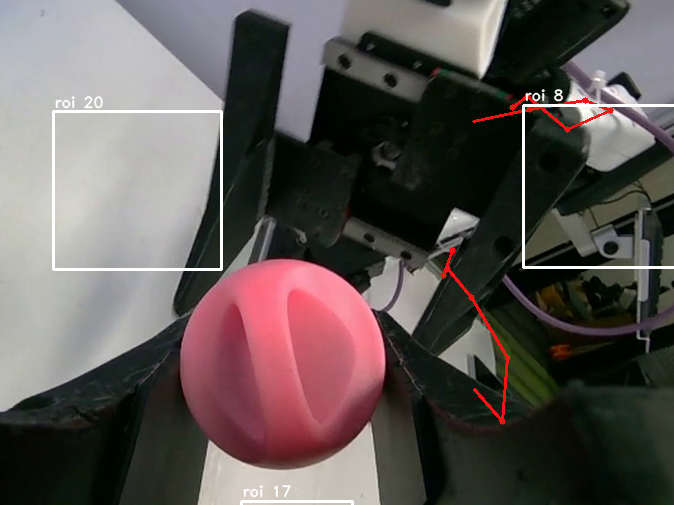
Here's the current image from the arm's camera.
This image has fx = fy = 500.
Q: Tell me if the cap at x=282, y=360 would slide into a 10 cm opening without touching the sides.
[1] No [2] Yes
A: [2]
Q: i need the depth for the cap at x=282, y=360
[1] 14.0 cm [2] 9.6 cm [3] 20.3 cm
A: [2]
